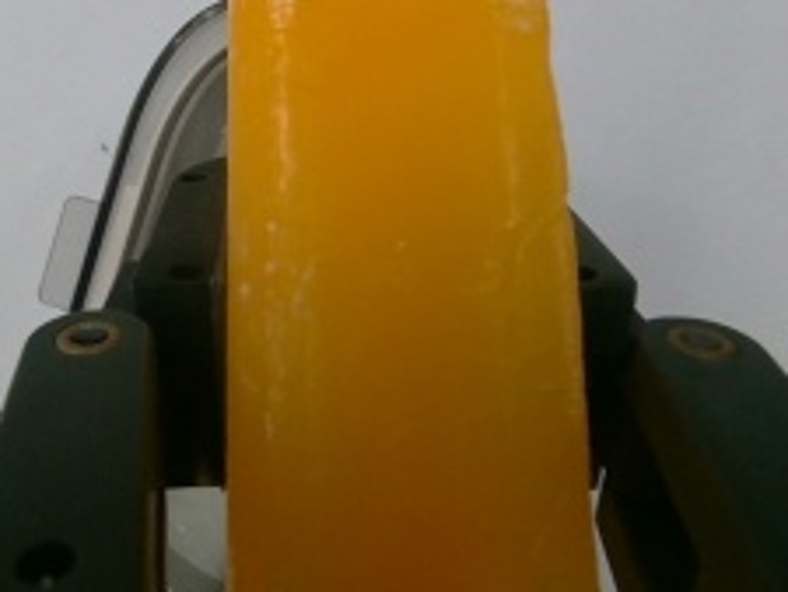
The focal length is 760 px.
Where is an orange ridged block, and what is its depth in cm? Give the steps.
Location: (411, 548)
Edges: (227, 244), (567, 237)
Span in pixels = sqrt((567 - 227)^2 + (244 - 237)^2) = 340 px
Physical span: about 3.3 cm
Distance = focal length * physical span / span in pixels = 760 * 3.3 / 340 = 7.4 cm
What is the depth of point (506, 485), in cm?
7.0
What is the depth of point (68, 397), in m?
0.068
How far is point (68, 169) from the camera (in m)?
0.206
